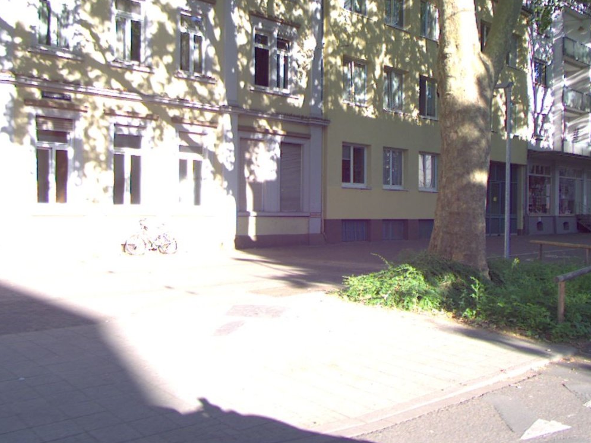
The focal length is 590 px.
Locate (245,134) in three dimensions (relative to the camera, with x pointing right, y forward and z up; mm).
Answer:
(-1763, 20596, 2940)

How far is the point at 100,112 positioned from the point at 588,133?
3393 cm

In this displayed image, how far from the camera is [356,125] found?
2426 centimetres

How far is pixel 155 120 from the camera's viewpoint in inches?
715

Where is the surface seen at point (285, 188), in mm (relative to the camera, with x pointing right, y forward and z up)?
(-379, 22167, 1184)

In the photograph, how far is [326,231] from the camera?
23.2 meters

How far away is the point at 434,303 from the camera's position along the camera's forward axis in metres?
9.17

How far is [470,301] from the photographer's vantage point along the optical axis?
30.0 feet

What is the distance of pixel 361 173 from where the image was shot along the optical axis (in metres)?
25.3

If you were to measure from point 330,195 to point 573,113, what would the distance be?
82.1ft

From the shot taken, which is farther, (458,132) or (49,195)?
(49,195)

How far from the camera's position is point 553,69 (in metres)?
36.8

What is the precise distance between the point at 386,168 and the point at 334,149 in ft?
12.2

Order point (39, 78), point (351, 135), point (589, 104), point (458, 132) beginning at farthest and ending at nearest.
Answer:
point (589, 104)
point (351, 135)
point (39, 78)
point (458, 132)

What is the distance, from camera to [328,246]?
21468mm

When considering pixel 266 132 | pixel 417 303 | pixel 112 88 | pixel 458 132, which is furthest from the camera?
pixel 266 132

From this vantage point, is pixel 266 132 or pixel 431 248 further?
pixel 266 132

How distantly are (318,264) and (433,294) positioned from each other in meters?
6.56

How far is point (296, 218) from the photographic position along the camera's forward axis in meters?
22.3

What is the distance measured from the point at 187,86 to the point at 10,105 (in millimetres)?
5663

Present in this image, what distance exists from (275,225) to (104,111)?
7.45m

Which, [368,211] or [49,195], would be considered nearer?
[49,195]

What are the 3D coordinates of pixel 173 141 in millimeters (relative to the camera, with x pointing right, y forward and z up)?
(-3909, 18582, 2464)
